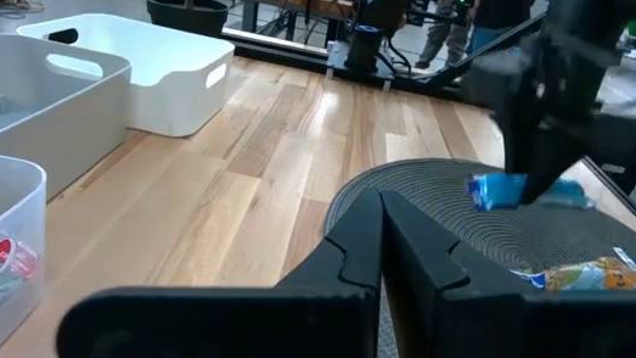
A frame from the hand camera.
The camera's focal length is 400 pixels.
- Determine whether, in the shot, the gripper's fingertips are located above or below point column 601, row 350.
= Above
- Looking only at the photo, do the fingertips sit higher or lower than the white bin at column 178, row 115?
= Lower
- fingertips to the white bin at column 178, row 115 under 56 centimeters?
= Yes
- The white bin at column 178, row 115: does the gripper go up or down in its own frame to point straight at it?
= Down
